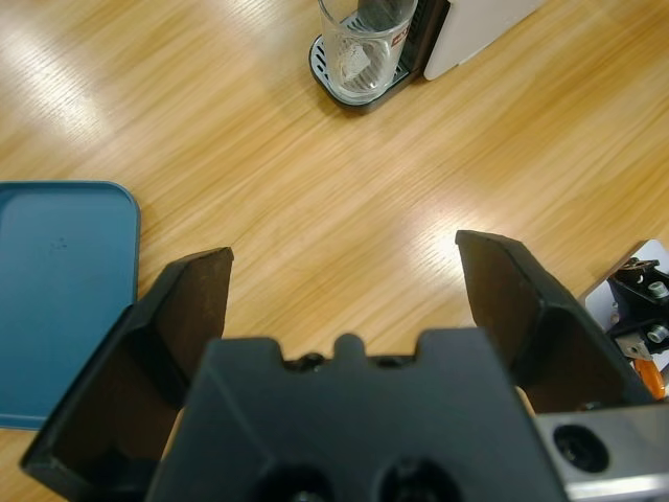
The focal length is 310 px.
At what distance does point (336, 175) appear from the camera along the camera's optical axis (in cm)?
31.8

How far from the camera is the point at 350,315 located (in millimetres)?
310

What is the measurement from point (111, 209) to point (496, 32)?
0.429 m

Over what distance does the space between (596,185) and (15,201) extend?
0.602m

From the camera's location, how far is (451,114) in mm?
327

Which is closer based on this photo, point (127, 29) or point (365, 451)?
point (365, 451)

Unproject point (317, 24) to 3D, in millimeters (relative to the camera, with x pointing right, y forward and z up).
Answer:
(-26, 327, 261)

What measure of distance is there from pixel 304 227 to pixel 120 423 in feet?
0.845

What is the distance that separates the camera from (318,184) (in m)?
0.317

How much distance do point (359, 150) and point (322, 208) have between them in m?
0.072

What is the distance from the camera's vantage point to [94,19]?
1.045 feet

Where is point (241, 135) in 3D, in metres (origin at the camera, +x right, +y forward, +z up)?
(-0.102, 0.317, 0.138)

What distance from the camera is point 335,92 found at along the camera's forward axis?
29.6 cm

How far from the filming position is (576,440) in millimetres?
50

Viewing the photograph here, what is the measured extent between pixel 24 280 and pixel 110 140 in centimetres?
16.3

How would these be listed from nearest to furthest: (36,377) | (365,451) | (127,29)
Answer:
(365,451)
(36,377)
(127,29)

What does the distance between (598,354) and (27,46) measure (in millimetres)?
534

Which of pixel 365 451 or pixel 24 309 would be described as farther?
pixel 24 309

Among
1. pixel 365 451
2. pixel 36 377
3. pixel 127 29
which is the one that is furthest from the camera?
pixel 127 29

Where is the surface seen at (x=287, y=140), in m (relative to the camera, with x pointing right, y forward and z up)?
(-0.055, 0.319, 0.134)

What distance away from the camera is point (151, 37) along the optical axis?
0.320 m

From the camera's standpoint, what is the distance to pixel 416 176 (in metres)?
0.321
